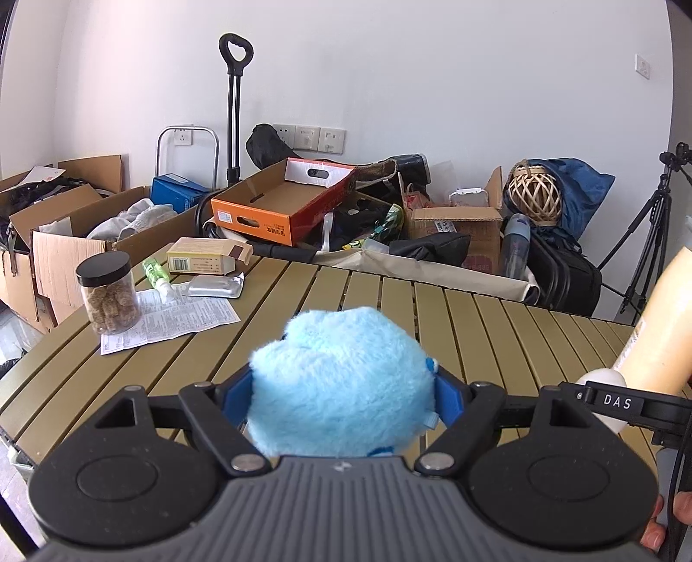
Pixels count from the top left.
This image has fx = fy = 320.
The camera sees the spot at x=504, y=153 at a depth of 0.948 metres.
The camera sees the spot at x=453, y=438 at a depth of 0.069 metres.
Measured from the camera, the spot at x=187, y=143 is 1.072 metres away.
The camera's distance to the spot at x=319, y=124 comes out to 1.007 metres.
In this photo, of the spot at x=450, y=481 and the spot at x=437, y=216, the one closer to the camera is the spot at x=450, y=481.
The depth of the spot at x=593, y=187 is 0.777 metres.
